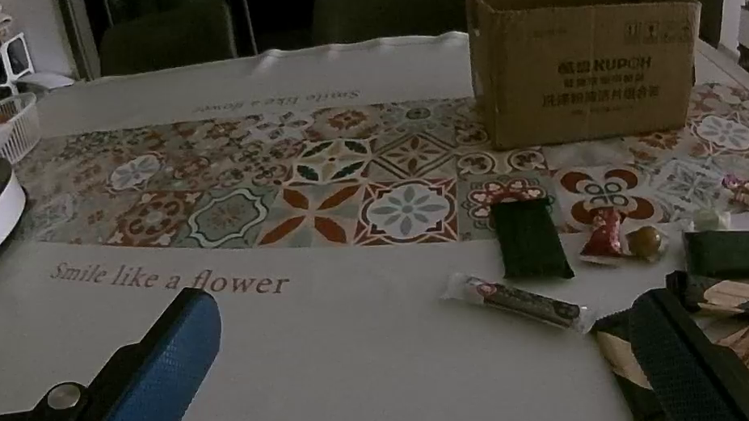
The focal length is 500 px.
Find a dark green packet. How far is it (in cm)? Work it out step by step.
Position in the image: (522, 223)
Edge pixels: (501, 247), (558, 234)
Size in the image = sqrt((558 - 501)**2 + (247 - 234)**2) = 58 px
Actual size ~ 4.7 cm
Depth = focal length * actual size / size in the image = 500 * 4.7 / 58 = 40.5 cm
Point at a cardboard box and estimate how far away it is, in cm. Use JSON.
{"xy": [572, 59], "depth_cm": 46.0}
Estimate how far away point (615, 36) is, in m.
0.449
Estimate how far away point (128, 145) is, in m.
0.631
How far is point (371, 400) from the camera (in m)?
0.273
